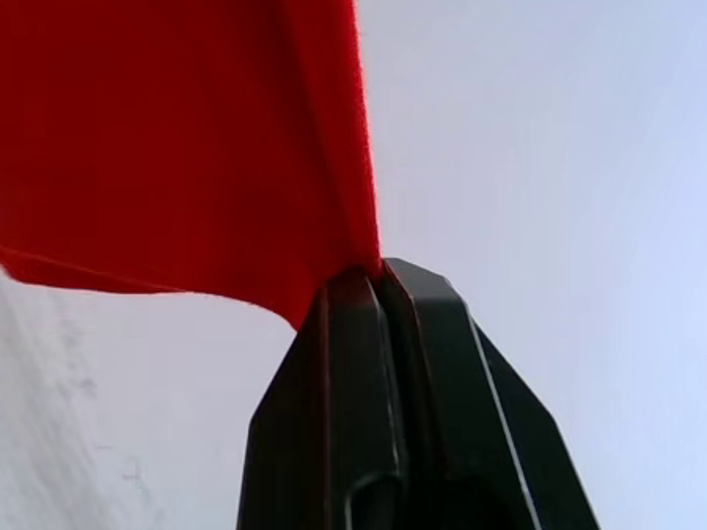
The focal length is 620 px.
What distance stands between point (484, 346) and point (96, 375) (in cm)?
56.0

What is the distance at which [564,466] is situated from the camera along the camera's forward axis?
0.07 meters

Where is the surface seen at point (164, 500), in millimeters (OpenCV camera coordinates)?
(-190, 236, 602)

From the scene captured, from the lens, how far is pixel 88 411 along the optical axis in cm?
56.3

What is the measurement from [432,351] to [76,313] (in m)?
0.55

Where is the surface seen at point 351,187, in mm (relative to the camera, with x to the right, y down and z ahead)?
(-1, -11, 90)

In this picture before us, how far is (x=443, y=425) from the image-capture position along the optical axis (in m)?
0.06

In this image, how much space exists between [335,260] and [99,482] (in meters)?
0.58

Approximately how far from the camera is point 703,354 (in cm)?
67.0

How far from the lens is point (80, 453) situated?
22.23 inches

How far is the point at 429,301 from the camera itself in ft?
0.25

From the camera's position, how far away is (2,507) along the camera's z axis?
539 mm

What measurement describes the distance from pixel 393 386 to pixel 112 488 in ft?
1.97

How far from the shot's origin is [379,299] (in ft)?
0.28

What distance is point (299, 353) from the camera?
0.07 metres

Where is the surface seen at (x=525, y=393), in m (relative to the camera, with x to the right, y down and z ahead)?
(0.019, 0.014, 0.071)
